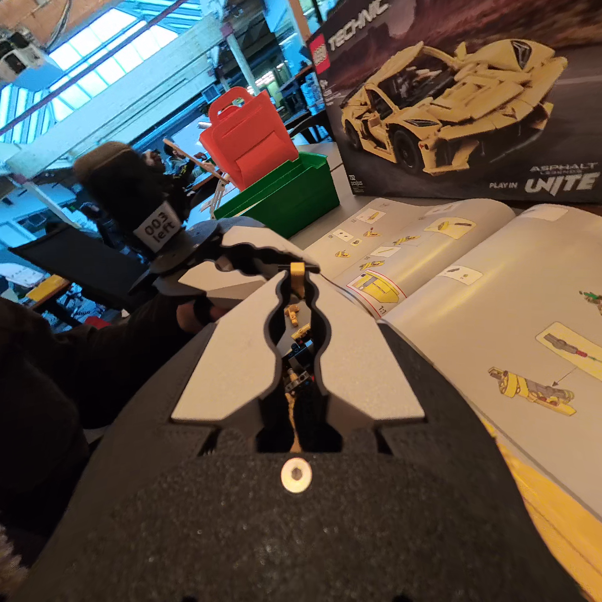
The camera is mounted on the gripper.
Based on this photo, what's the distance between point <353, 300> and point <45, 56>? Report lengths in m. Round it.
around 5.30 metres
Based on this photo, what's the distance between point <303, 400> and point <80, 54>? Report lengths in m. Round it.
around 7.32 metres
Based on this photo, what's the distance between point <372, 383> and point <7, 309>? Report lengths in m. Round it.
around 0.41 metres
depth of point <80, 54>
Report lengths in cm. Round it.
around 449 centimetres
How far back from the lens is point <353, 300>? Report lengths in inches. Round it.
around 11 inches
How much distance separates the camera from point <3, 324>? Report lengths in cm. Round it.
around 27 centimetres
